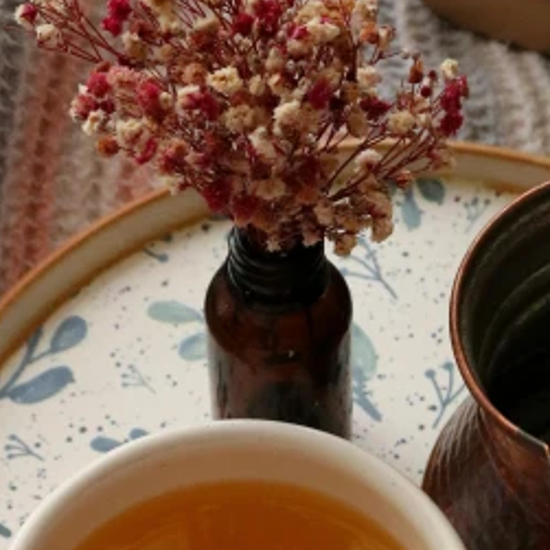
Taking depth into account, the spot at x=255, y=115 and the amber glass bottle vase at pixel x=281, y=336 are 72 mm apart.
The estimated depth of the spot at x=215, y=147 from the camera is 499 mm.
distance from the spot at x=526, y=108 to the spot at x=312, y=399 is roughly 139 mm
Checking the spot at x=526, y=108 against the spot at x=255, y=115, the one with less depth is the spot at x=255, y=115.
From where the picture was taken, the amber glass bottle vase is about 550 mm away.
